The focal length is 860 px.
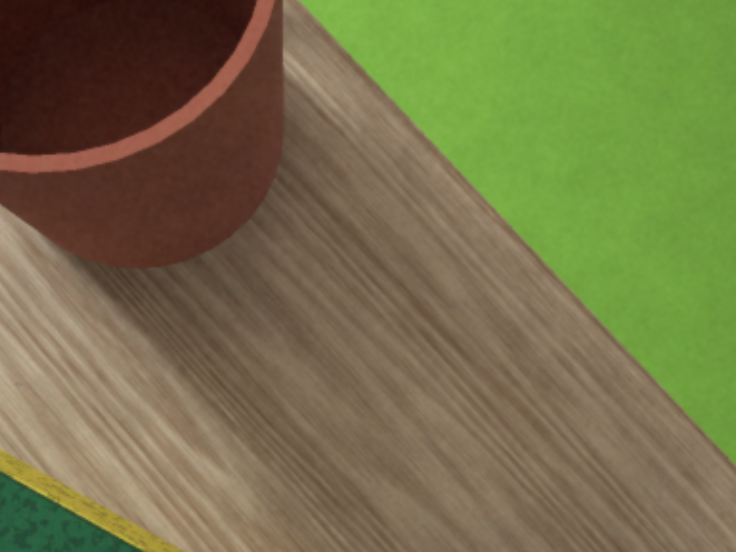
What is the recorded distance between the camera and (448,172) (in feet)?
0.848

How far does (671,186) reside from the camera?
1.238 meters

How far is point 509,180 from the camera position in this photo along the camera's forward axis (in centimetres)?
121.7

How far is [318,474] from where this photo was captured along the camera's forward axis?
242 mm

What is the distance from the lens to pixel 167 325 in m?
0.244

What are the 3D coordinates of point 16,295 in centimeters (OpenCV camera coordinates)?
(-10.0, 0.5, 24.1)

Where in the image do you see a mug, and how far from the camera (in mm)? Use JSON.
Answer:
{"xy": [69, 67], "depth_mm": 248}

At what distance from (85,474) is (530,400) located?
12.7 centimetres

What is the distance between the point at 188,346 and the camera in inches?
9.59

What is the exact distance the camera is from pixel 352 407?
0.245 meters

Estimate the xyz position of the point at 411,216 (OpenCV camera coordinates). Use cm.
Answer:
(1.3, -1.8, 25.5)

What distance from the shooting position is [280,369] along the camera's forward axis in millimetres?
245
